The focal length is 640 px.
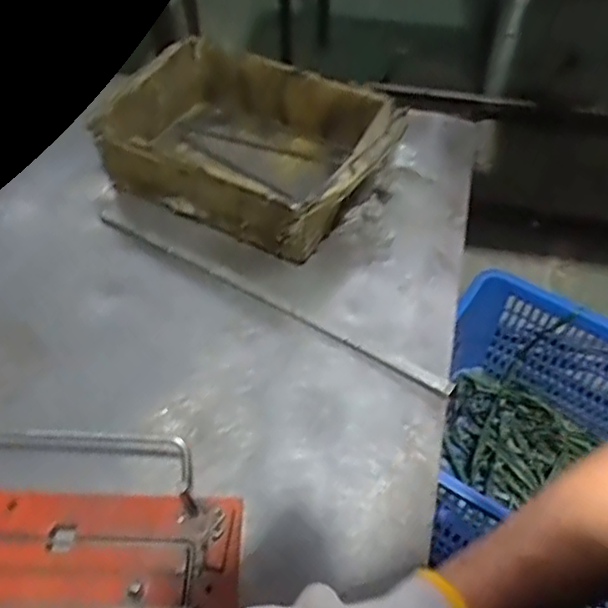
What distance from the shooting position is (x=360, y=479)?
18.33 inches

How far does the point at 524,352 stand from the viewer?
119.6cm

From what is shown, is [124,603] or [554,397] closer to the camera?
[124,603]

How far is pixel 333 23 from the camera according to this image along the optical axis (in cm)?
181.0

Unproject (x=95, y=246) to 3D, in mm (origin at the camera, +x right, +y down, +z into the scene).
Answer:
(-189, -52, 585)

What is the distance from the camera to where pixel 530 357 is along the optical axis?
1197 millimetres

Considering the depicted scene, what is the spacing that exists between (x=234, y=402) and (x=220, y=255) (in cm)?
14.3

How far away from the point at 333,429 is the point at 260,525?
90 mm

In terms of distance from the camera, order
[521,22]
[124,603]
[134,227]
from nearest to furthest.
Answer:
[124,603], [134,227], [521,22]

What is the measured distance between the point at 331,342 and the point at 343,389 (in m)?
0.042

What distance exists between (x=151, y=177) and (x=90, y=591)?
0.359 meters

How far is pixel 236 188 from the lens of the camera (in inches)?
20.90

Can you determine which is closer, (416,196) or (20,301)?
(20,301)

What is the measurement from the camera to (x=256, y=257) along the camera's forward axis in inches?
22.74

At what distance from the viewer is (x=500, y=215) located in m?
1.590

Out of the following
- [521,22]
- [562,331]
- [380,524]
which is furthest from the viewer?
[521,22]

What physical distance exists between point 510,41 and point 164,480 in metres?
1.454

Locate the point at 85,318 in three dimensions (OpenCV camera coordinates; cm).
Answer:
(-18.3, 1.2, 54.1)

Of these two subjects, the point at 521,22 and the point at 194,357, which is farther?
the point at 521,22

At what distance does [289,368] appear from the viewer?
515 millimetres

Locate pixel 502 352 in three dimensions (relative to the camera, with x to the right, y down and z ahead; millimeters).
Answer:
(377, 93, 1227)

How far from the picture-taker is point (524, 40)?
1.507 m

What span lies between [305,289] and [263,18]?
1278 millimetres
